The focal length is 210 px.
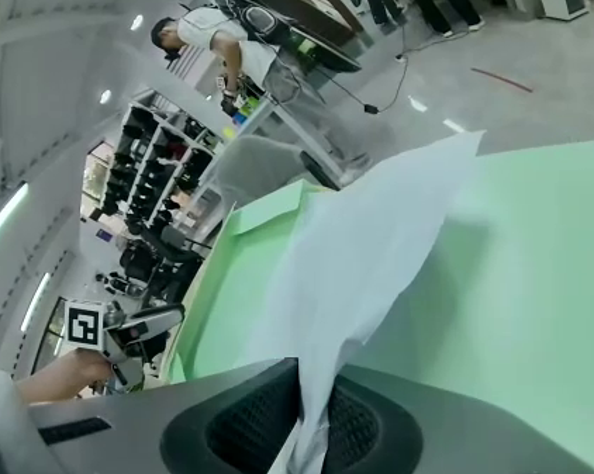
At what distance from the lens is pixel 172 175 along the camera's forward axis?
96.58 inches

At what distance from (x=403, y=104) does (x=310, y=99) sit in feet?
2.940

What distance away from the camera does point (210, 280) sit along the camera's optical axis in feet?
1.211

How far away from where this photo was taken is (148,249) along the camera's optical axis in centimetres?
285.3

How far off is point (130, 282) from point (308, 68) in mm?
5207

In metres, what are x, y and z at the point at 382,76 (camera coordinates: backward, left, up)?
(-1.918, -0.888, 1.738)

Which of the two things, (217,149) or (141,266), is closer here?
(217,149)

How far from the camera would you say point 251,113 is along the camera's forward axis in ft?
4.312

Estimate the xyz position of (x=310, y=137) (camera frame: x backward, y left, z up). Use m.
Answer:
(-1.302, -0.081, 0.639)

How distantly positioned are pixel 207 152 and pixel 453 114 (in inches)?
91.81

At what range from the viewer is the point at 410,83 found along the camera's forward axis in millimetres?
1535

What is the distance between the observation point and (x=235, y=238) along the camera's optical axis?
390mm

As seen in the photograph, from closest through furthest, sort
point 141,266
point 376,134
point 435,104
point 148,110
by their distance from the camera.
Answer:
point 435,104, point 376,134, point 148,110, point 141,266

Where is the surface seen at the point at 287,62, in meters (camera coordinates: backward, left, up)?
(-0.962, 0.054, 0.919)

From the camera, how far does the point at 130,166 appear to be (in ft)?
7.828

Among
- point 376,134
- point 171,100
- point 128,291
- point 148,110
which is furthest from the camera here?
point 128,291

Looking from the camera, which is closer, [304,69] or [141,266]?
[304,69]

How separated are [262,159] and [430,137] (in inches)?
41.46

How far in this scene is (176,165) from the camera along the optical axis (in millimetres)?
2401

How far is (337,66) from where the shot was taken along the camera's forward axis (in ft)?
3.387

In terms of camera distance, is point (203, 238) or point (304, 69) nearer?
point (304, 69)

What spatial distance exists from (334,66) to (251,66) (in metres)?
0.456

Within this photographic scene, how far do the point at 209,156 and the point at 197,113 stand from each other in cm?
63.5
